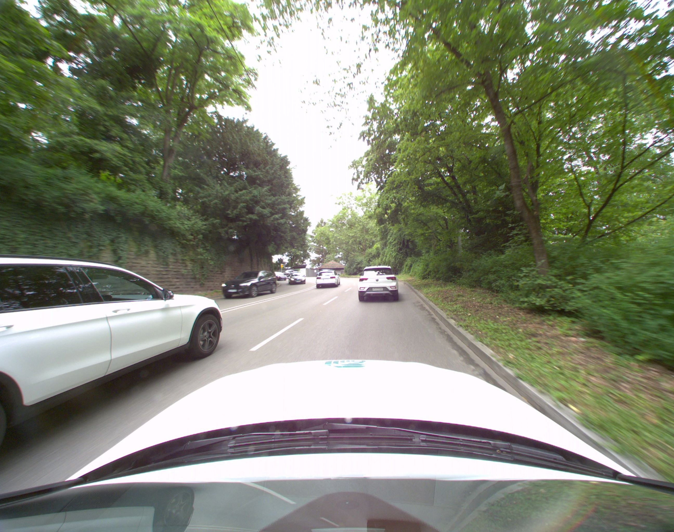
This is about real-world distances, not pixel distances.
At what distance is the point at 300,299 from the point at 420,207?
11.9 m

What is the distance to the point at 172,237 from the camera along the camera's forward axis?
14.1 m

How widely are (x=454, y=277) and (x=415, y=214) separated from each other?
29.9 feet

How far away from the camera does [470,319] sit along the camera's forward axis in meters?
6.28

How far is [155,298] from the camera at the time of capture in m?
3.58

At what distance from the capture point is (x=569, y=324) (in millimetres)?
4657

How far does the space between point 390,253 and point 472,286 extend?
18364 millimetres

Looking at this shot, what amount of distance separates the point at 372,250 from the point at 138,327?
3692 centimetres

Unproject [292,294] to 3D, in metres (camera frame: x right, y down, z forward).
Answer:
(-3.09, 1.88, 16.00)

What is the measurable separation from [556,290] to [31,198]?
1530cm

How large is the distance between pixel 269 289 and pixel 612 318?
16663 millimetres

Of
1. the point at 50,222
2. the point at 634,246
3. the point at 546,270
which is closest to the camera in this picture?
the point at 634,246

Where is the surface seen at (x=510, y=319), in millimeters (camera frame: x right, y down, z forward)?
(3752, 1198, 5600)

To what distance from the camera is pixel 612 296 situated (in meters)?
3.50

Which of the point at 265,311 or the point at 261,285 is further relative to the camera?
the point at 261,285

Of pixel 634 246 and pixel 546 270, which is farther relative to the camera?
pixel 546 270

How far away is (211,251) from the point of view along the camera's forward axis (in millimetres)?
17311

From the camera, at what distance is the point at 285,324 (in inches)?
267

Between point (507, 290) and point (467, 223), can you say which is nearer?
point (507, 290)

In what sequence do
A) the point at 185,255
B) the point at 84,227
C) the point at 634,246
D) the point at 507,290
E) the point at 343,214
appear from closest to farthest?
the point at 634,246
the point at 507,290
the point at 84,227
the point at 185,255
the point at 343,214

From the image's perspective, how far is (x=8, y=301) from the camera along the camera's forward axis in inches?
79.4

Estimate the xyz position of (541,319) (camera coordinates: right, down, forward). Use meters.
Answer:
(4.12, 1.13, 5.21)

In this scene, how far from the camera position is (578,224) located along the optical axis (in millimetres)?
8294
